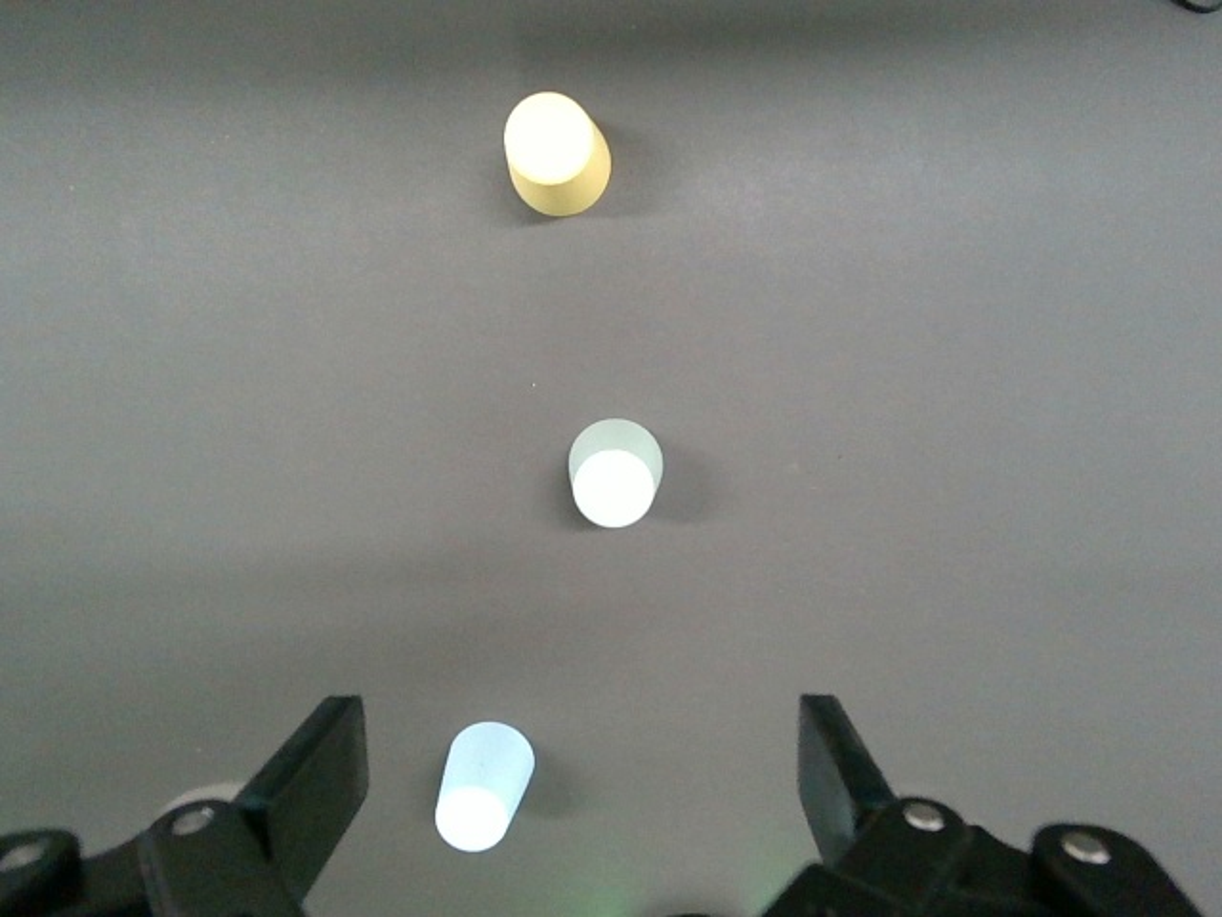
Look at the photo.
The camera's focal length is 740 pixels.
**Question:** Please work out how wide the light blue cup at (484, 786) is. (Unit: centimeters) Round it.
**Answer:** 7 cm

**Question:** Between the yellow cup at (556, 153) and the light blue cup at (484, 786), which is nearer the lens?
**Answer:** the yellow cup

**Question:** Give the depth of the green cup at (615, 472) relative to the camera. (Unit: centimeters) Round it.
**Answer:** 51 cm

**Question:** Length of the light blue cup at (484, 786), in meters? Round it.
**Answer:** 0.11 m

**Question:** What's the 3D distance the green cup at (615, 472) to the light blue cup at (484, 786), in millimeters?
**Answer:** 275 mm

